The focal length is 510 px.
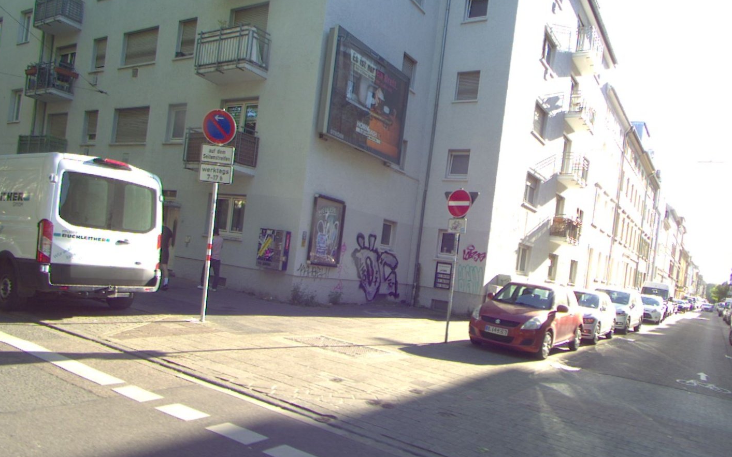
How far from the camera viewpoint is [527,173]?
1934 cm

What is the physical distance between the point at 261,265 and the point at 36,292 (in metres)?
5.97

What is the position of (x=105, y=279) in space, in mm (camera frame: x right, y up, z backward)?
(-4216, -824, -8706)

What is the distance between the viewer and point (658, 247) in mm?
60991

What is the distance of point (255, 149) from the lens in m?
15.0

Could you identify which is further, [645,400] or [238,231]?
[238,231]

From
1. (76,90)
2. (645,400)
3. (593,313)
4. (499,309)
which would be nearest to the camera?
(645,400)

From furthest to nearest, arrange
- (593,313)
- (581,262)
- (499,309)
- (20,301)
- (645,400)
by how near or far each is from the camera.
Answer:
1. (581,262)
2. (593,313)
3. (499,309)
4. (20,301)
5. (645,400)

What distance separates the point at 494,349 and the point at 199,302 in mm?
6778

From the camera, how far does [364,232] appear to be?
16273 millimetres

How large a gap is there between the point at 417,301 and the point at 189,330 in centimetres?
1073

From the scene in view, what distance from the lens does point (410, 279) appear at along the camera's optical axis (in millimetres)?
18470

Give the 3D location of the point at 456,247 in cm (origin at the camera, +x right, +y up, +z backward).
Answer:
(321, -64, -1789)

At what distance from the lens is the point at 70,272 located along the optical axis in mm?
8345

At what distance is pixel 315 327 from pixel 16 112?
21219mm

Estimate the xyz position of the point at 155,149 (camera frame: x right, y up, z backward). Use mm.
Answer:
(-6965, 2485, -18037)

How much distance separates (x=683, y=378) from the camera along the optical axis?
9.59 metres

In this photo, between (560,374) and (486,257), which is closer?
(560,374)

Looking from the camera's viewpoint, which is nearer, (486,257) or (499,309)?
(499,309)

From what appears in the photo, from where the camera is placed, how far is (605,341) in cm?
1497

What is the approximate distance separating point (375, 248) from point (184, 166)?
6.19 metres

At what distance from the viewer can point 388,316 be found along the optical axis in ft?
46.5

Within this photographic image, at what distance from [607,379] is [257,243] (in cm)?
981
